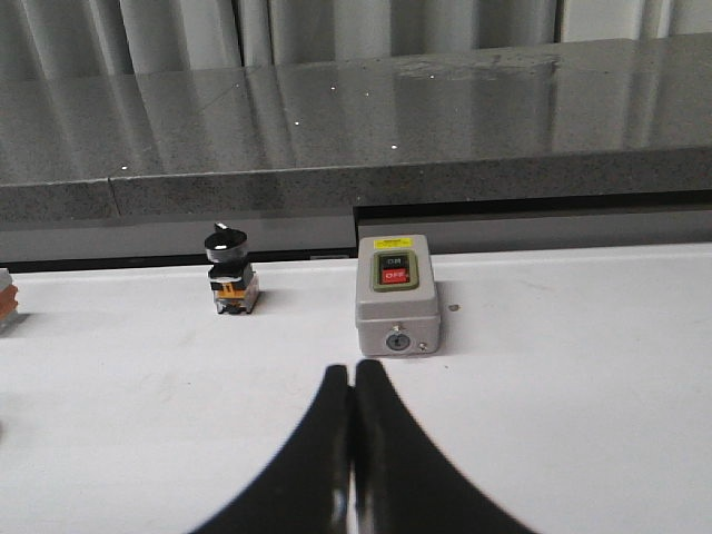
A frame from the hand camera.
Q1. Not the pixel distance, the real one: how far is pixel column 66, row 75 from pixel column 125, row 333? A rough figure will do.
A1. 87 centimeters

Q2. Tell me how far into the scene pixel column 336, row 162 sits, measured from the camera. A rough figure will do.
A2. 49 centimeters

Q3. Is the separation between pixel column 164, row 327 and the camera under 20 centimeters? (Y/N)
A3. N

